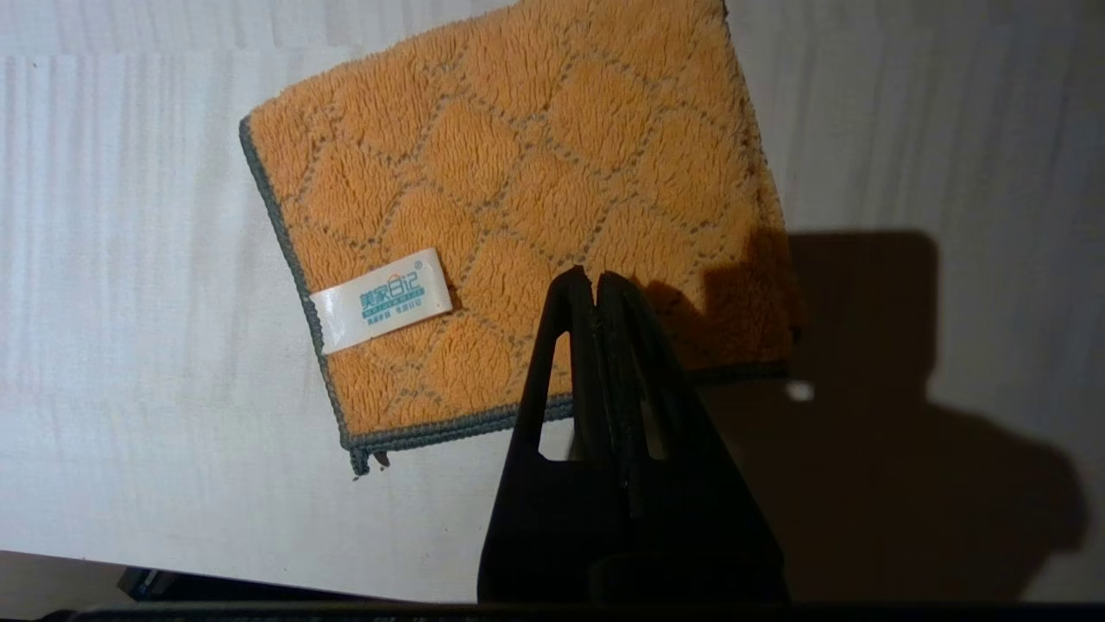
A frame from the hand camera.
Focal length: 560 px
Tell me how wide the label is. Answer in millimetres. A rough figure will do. Approximately 22 mm
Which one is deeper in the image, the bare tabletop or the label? The bare tabletop
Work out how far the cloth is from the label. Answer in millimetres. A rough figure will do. Approximately 59 mm
